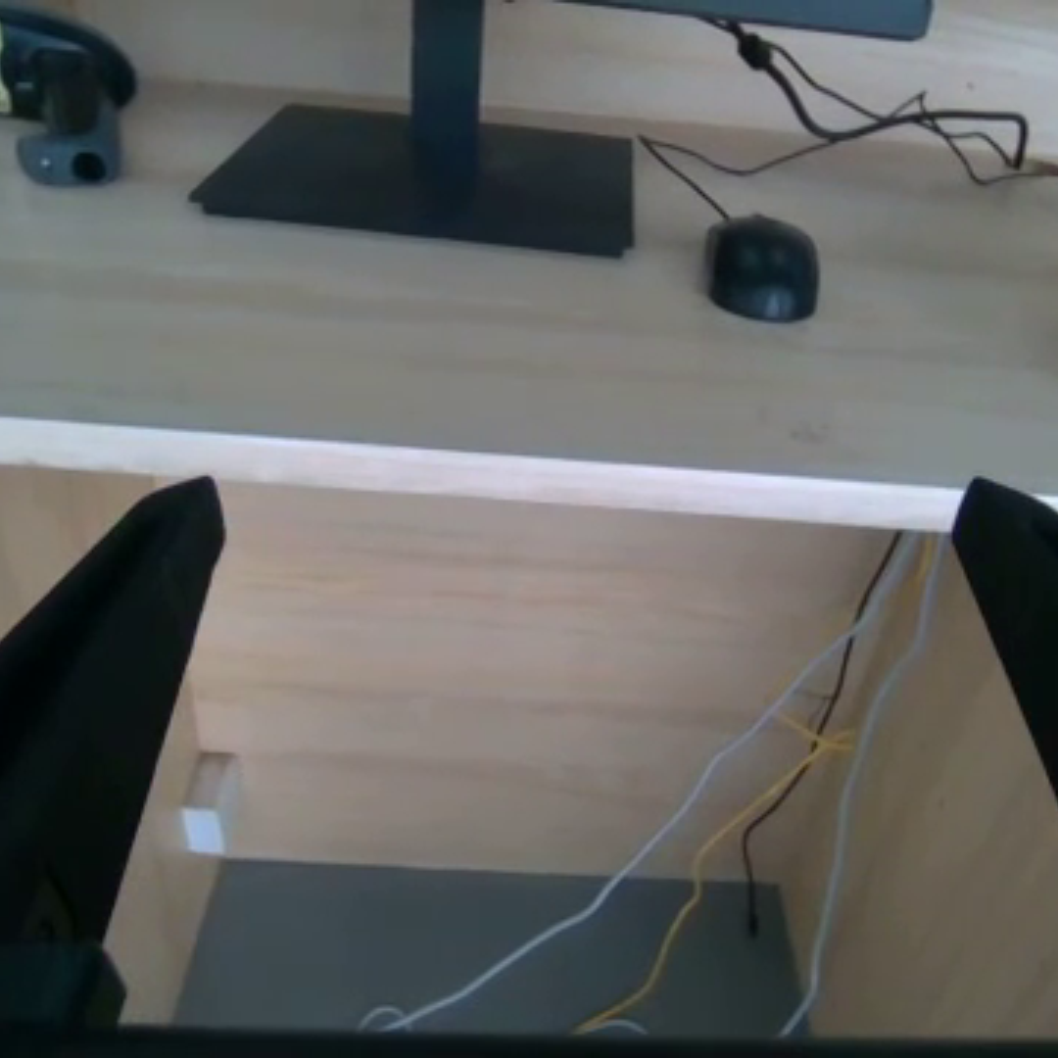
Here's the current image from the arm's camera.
1. Determine the vector, in centimeters, from the camera's origin to the mouse, with components along x right, y down, z forward.
(10.8, -13.1, 44.3)
